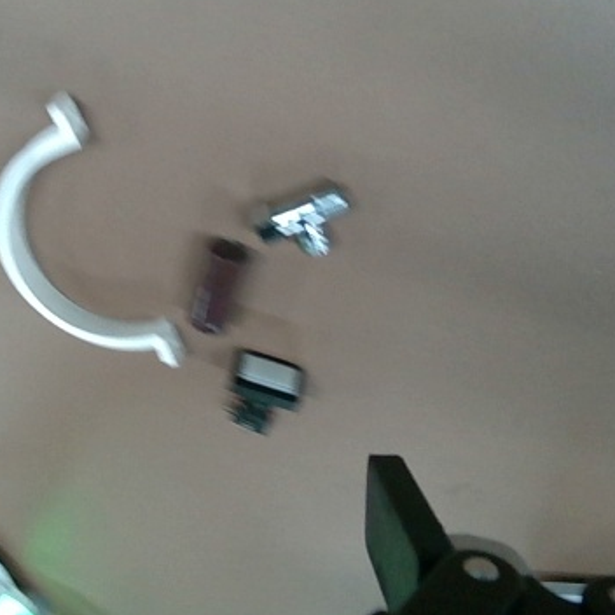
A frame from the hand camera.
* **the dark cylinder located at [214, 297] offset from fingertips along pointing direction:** 0.29 m
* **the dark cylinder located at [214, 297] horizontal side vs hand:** Right
